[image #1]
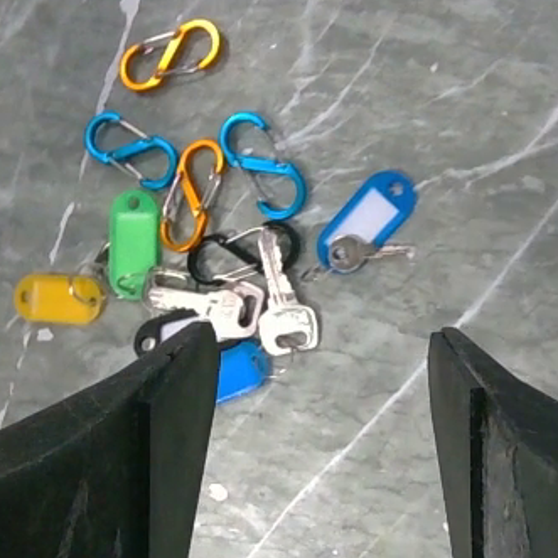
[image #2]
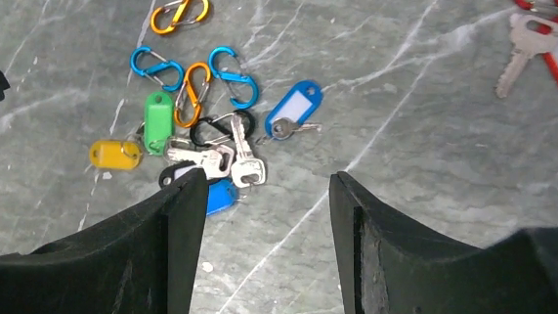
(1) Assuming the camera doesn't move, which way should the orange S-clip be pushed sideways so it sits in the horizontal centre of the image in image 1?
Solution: right
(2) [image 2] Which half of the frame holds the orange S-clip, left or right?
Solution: left
